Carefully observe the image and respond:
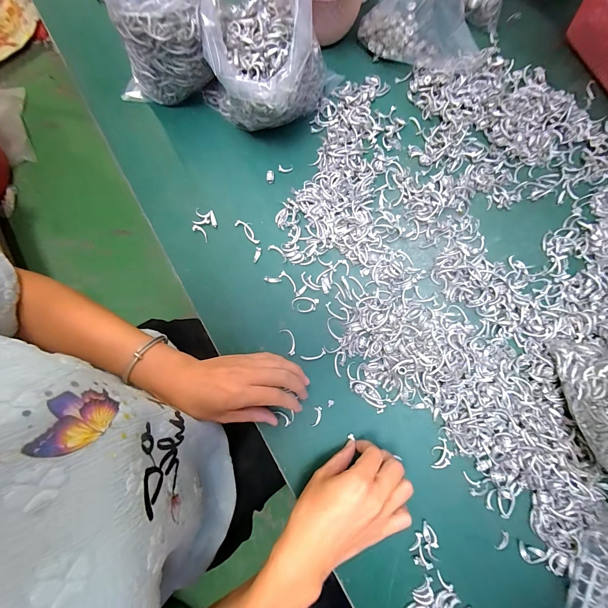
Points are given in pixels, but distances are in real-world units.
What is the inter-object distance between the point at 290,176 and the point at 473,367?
1.081 feet

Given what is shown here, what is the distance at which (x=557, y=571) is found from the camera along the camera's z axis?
0.301 m

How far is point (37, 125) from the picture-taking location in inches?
46.69

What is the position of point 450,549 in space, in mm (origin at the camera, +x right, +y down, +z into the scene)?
(153, 257, 309)

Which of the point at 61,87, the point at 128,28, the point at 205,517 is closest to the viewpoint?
the point at 128,28

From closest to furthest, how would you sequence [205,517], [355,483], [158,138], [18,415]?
[18,415] < [355,483] < [205,517] < [158,138]

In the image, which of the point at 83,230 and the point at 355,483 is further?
the point at 83,230

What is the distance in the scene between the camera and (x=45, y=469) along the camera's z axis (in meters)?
0.166

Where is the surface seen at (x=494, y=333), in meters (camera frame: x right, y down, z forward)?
(0.228, 0.035, 0.354)

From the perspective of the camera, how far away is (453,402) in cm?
32.6

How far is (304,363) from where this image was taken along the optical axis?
1.128ft

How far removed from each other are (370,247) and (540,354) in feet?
0.767

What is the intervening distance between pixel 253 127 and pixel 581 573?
2.019 ft

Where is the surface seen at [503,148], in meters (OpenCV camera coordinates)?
(0.272, -0.211, 0.402)

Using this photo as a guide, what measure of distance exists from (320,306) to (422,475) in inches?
8.57

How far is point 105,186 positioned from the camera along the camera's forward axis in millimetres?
1183

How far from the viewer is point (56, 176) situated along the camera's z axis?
1.207 m

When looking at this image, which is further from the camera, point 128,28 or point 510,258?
point 510,258

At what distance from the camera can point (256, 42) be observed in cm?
31.1

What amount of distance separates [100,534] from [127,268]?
1.055 meters

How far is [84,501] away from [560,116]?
2.116 feet

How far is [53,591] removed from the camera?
148 millimetres

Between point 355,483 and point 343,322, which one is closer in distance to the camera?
point 355,483
